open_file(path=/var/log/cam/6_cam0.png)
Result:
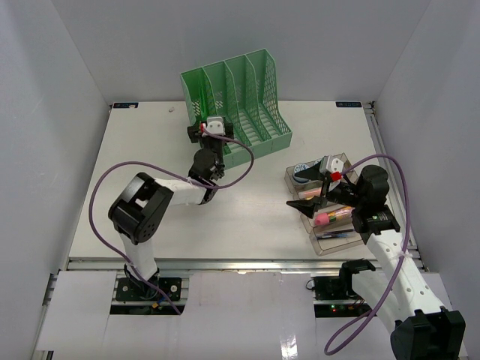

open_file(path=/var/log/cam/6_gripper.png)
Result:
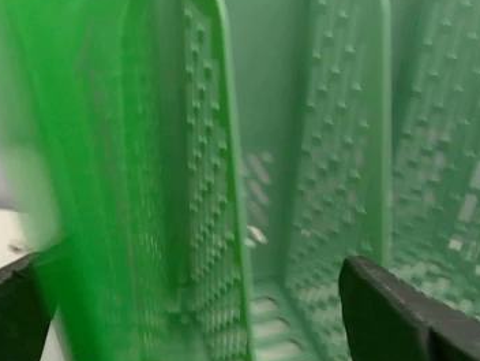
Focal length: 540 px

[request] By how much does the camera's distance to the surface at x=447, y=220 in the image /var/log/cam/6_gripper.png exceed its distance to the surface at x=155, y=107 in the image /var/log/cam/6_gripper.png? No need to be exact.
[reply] The surface at x=447, y=220 in the image /var/log/cam/6_gripper.png is farther by 57 millimetres.
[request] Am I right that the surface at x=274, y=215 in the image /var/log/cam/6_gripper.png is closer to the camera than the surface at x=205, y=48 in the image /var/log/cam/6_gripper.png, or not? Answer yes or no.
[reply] no
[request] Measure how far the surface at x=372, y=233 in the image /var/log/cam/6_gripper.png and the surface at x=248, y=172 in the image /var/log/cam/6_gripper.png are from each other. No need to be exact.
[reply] Estimated: 119 millimetres.
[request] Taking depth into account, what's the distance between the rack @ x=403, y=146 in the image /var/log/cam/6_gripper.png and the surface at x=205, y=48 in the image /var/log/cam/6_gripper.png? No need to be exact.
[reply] I'd say 195 millimetres.
